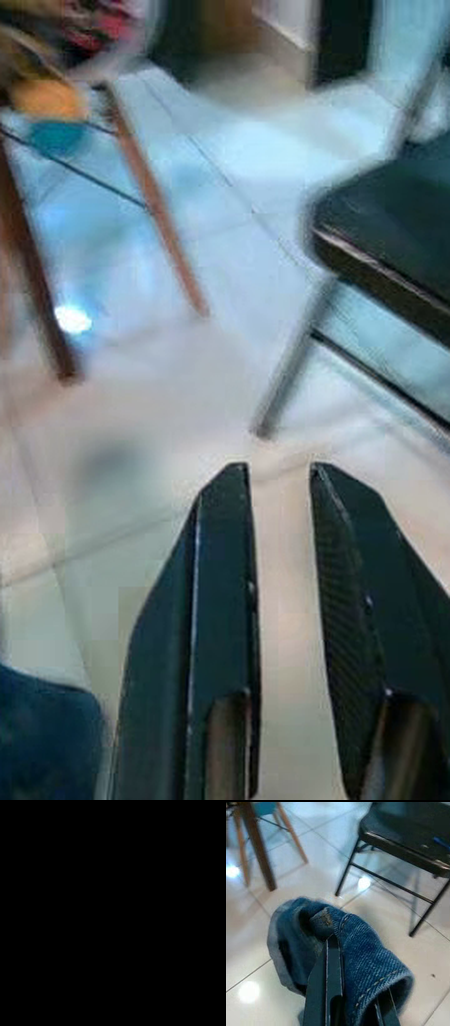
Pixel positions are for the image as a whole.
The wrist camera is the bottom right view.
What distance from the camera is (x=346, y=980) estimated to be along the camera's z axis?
2.89 inches

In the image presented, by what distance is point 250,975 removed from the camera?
740 mm

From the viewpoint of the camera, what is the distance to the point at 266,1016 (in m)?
0.674

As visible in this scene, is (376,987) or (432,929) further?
(432,929)

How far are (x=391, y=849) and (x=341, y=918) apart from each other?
568 mm

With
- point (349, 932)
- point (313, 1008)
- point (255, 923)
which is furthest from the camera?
point (255, 923)

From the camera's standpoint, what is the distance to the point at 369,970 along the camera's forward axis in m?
0.071

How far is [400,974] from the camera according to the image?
6.9 centimetres

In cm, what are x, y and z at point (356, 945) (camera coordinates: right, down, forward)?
(0.8, 1.4, 8.6)

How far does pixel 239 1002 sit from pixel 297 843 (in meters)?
0.744

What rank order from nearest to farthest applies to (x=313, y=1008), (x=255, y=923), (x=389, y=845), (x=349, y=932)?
(x=313, y=1008) < (x=349, y=932) < (x=389, y=845) < (x=255, y=923)

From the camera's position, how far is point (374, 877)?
103.2 cm

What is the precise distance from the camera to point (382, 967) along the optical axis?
0.233 feet

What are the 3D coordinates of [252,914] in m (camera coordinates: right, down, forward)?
(-0.397, 0.003, 0.865)

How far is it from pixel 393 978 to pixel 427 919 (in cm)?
96.3

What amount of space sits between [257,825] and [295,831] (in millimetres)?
524

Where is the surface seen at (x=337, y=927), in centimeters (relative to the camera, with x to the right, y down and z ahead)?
(0.0, 0.7, 10.3)

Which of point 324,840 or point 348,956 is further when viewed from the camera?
point 324,840

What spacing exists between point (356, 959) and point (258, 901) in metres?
0.914

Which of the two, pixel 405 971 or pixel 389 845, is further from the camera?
pixel 389 845

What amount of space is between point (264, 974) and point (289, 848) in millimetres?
708

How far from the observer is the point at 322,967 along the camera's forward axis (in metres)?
0.078

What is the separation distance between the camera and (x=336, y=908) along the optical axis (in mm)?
134
